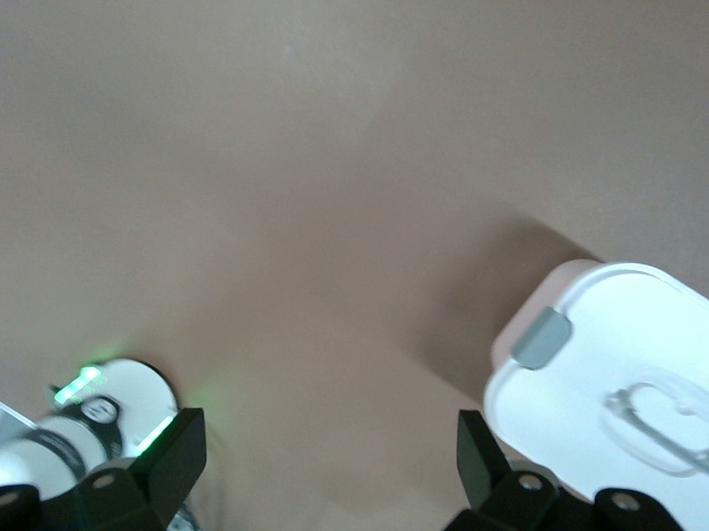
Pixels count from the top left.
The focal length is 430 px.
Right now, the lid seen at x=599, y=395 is 38.1 centimetres from the gripper tips.
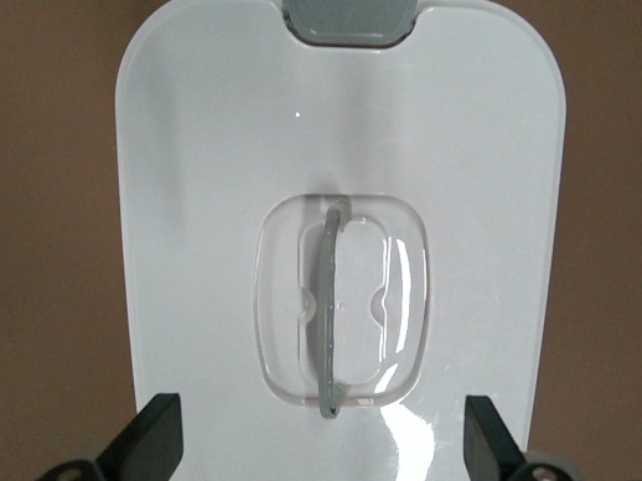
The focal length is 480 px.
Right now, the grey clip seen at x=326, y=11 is 18.2 centimetres from the gripper tips.
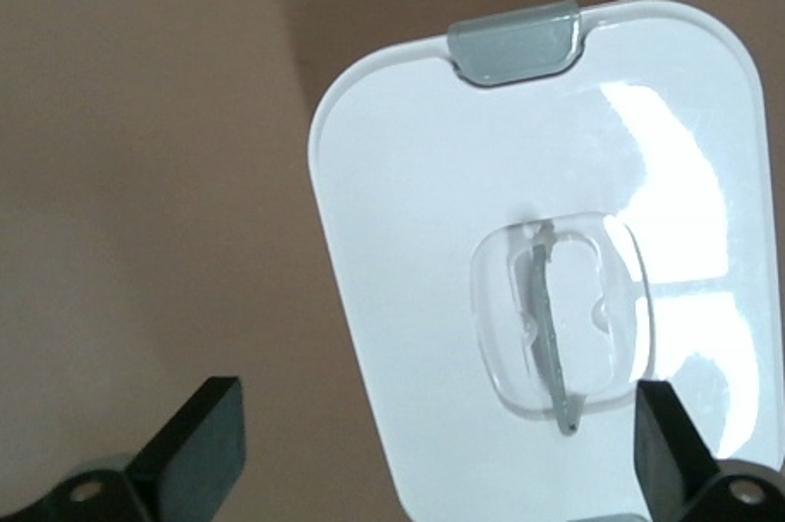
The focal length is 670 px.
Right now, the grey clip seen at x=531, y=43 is 19.8 centimetres from the gripper tips.
